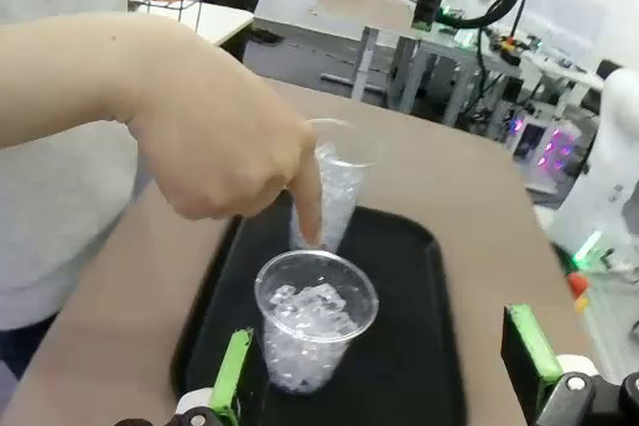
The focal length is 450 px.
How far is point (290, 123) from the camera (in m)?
0.251
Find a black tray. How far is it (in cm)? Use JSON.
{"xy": [393, 404], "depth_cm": 38.2}
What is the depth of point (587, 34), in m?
2.135
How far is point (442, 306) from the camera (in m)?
0.495
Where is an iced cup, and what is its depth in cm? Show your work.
Location: (316, 299)
Opposite edges: (264, 328), (376, 311)
Apparent span = √((376 - 264)² + (328 - 311)²) = 113 px
True span ≈ 8.6 cm
Depth = focal length · true span / apparent span = 450 · 8.6 / 113 = 34.2 cm
